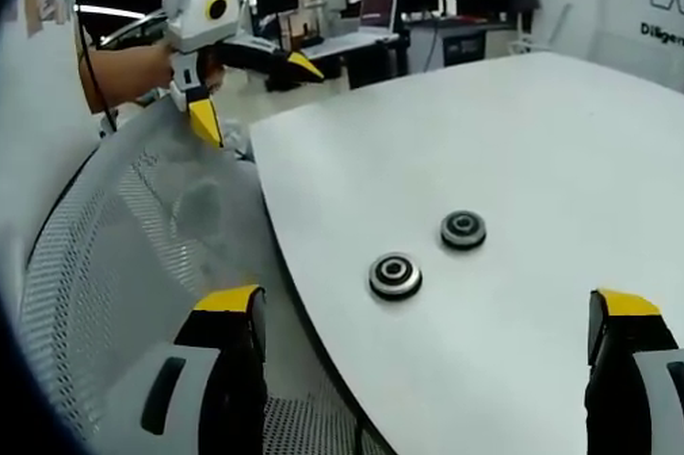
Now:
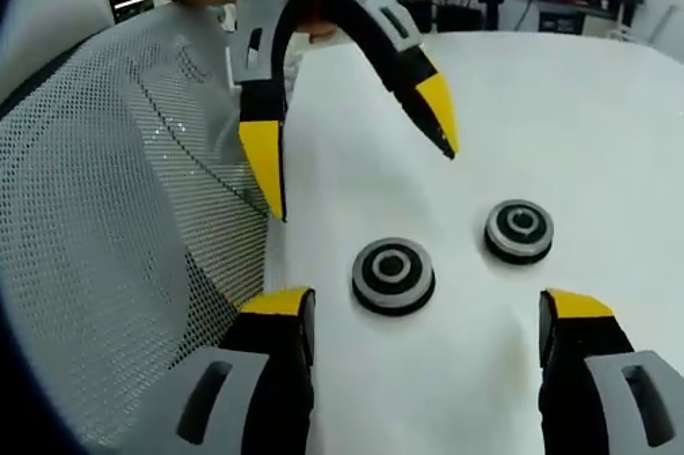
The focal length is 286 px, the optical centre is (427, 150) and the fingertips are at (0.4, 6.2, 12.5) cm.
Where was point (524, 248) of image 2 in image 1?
[468, 239]
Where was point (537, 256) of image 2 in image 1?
[477, 242]
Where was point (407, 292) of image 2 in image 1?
[407, 282]
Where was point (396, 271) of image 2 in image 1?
[397, 271]
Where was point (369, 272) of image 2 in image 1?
[380, 275]
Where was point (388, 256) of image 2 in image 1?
[390, 264]
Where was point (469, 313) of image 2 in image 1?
[446, 288]
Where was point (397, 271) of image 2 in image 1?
[398, 271]
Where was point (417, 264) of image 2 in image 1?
[409, 265]
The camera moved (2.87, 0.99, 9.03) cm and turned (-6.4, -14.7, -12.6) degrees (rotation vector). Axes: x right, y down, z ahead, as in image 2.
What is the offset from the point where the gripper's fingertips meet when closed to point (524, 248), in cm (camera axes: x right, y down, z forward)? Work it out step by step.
Match in image 1: (468, 239)
Lens distortion: too large to triangulate
Estimated depth: about 14.7 cm
Right of the camera: about 5.4 cm
Down from the camera: about 5.5 cm
From the fingertips = (right, down, depth) - fingertips = (5.4, 5.5, 14.7) - (0.4, 6.2, 12.5) = (5.0, -0.7, 2.2) cm
Is that point where the fingertips would close? no
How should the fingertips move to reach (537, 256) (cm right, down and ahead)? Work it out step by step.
Match in image 1: (477, 242)
Lens distortion: too large to triangulate
Estimated depth: about 14.8 cm
Right of the camera: about 6.3 cm
Down from the camera: about 6.1 cm
From the fingertips = (right, down, depth) - fingertips = (6.3, 6.1, 14.8) - (0.4, 6.2, 12.5) = (5.9, -0.1, 2.3) cm
Is that point where the fingertips would close? no
